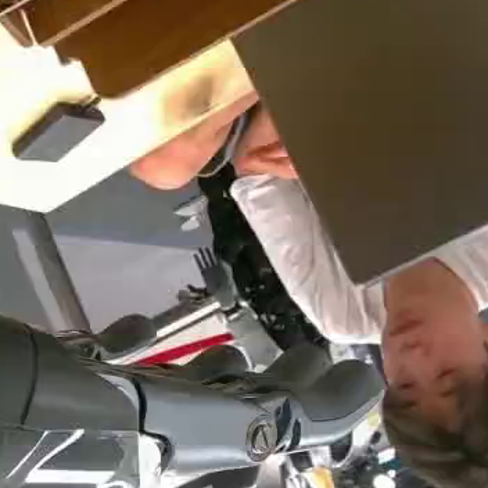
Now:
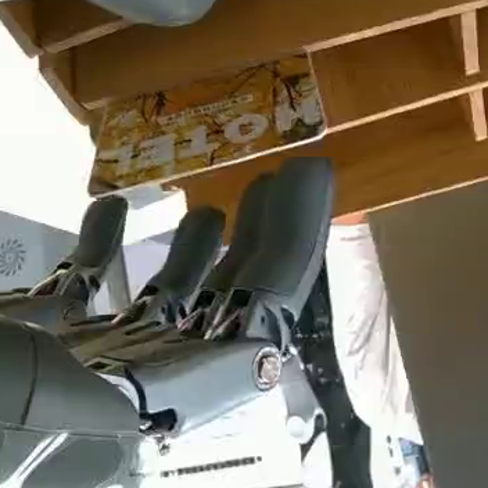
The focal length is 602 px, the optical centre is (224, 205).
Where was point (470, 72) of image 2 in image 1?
out of view
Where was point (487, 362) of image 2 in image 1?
[372, 172]
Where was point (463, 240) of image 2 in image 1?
[335, 83]
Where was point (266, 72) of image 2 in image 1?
out of view
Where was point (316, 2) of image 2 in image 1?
out of view
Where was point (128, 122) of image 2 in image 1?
out of view
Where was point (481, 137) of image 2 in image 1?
out of view
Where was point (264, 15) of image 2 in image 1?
out of view
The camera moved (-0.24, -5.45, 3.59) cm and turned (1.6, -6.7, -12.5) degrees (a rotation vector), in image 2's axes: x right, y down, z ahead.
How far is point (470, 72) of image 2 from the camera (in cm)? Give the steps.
Match in image 1: out of view, so can't triangulate
Estimated depth ≈ 15.6 cm
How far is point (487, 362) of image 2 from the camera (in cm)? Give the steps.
Match in image 1: (372, 172)
Lens distortion: small
With the camera's turn undone = (372, 172) rotated by (-1.6, 6.7, 12.5) degrees = (451, 230)
Parallax in y = 230 − 362 = -132 px
Pixels from centre = 230 − 205 = 25 px
Depth = (focal length × move down − pixels from centre × move ahead) ÷ parallax = (602 × (-5.45) − 25 × 3.59) ÷ (-132) = (-3280.9 − 89.75) ÷ (-132) = -3370.65 ÷ (-132) = 25.5 cm
